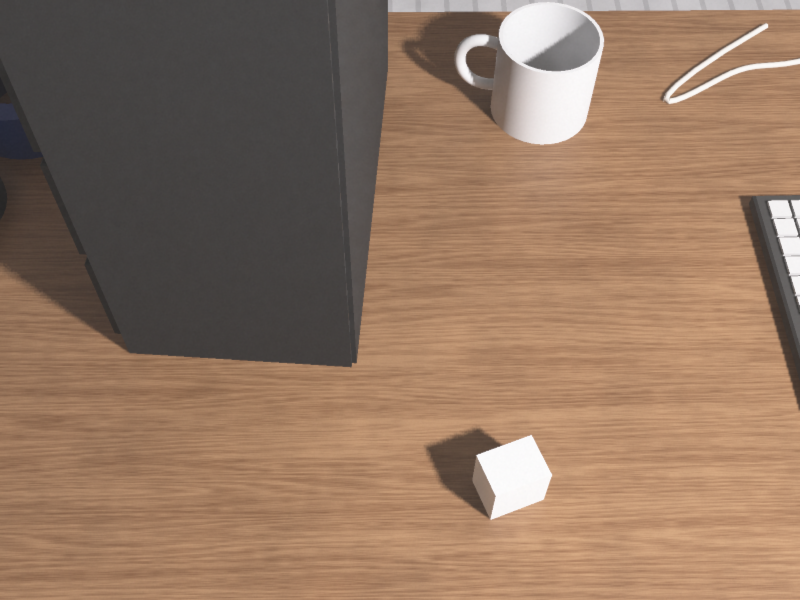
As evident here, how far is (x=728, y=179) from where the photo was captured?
2.780 ft

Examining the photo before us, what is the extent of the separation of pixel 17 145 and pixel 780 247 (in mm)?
639

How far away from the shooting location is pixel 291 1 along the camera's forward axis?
45.8cm

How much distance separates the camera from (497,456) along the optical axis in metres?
0.657

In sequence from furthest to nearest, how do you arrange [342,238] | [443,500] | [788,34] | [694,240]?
[788,34]
[694,240]
[443,500]
[342,238]

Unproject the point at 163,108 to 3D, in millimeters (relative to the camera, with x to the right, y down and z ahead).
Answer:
(-126, -102, 523)

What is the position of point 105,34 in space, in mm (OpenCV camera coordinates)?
(-144, -130, 483)

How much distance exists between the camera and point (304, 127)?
52.8cm

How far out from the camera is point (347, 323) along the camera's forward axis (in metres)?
0.691

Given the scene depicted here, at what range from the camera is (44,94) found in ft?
1.708

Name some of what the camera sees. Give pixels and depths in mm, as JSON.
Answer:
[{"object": "block", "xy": [511, 477], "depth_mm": 649}]

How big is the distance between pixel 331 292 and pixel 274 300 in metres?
0.042

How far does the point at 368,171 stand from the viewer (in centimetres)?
74.5

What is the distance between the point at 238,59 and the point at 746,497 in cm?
45.7

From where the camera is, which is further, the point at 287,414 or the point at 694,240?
the point at 694,240

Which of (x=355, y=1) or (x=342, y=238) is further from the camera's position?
(x=342, y=238)

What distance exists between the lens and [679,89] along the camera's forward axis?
90.7 centimetres

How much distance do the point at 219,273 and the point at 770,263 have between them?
43.7 cm
